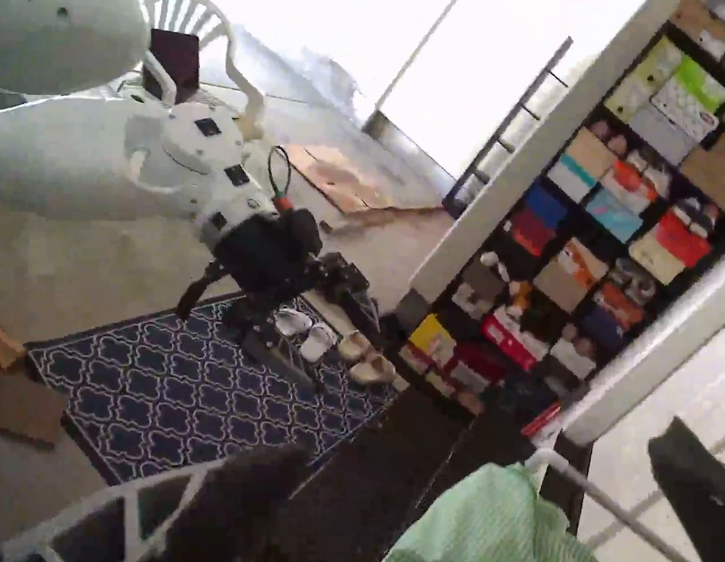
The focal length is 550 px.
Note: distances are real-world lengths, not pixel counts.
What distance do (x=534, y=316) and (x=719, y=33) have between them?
127.2cm

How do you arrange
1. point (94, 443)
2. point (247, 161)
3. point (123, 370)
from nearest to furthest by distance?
1. point (247, 161)
2. point (94, 443)
3. point (123, 370)

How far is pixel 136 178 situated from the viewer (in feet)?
1.722

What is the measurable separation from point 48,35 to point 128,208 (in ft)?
0.774

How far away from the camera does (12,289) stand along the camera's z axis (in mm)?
1686

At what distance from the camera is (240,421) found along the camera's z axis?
1.796 meters

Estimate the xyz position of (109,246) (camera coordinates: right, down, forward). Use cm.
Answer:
(-92.4, -12.9, 209.1)

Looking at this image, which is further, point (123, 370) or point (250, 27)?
point (250, 27)

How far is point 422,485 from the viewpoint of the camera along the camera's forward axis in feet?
5.770

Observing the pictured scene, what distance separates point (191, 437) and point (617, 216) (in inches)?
65.21

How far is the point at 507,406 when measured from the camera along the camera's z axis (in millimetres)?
2273

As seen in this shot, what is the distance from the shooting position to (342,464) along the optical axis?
165.1cm

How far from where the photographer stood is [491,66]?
4682mm

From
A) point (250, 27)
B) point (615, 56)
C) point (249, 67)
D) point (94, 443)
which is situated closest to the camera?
point (94, 443)

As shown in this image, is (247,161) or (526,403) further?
(526,403)

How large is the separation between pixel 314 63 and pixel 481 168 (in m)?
1.947

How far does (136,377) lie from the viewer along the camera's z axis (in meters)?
1.705

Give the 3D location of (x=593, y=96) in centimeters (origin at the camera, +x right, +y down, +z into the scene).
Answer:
(89.1, -74.9, 204.9)

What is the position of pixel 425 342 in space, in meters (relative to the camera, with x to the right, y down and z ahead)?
(0.266, 0.268, 2.443)

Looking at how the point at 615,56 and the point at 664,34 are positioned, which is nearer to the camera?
the point at 664,34

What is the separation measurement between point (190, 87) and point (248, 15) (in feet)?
12.448

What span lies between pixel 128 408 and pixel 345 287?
4.147 ft

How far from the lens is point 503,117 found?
469.1 centimetres
